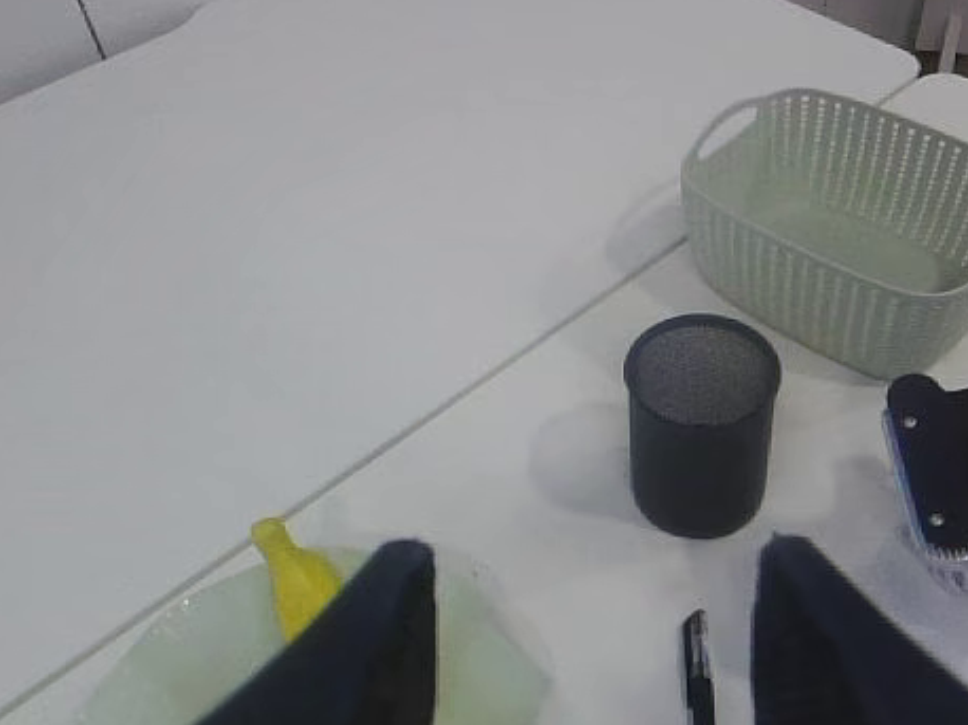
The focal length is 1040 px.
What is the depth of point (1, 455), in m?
0.67
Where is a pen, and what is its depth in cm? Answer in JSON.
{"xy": [696, 628], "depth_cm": 54.9}
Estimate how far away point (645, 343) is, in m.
0.57
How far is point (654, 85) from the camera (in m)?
0.92
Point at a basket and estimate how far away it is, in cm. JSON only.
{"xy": [857, 227], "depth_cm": 76.0}
